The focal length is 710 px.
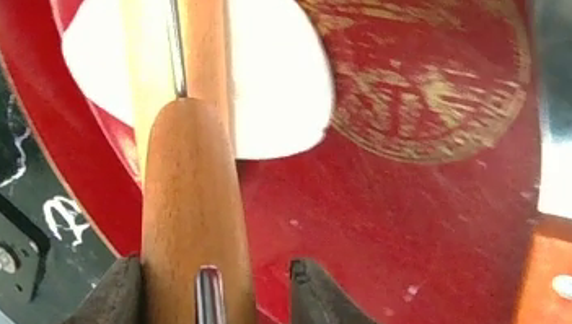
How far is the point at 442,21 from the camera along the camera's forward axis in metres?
0.192

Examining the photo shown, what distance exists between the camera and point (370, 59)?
209 mm

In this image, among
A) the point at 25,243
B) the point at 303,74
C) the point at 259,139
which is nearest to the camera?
the point at 303,74

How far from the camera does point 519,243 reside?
214 millimetres

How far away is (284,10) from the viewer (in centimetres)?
21.1

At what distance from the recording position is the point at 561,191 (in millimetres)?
192

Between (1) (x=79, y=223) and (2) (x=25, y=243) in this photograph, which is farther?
(2) (x=25, y=243)

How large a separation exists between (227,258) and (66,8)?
16.2cm

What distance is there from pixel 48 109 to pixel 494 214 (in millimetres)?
170

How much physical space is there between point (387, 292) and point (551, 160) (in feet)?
0.284

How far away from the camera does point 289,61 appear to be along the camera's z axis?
21.8 cm

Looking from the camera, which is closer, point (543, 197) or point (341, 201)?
point (543, 197)

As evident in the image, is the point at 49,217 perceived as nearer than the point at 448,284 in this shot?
No

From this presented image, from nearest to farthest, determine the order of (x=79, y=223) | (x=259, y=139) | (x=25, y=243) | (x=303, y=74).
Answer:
(x=303, y=74) < (x=259, y=139) < (x=79, y=223) < (x=25, y=243)

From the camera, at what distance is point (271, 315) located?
0.942ft

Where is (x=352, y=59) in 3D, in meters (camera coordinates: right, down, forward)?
(0.019, -0.030, 0.212)

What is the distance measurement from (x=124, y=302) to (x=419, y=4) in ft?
0.394

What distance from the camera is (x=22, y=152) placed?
343mm

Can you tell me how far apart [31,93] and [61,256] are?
0.447ft

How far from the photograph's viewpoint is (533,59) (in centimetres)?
18.5

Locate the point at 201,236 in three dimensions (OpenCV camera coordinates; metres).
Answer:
(-0.018, 0.016, 0.145)

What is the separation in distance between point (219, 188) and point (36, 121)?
0.465 feet

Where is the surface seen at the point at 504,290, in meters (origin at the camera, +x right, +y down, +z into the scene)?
(0.068, 0.041, 0.226)
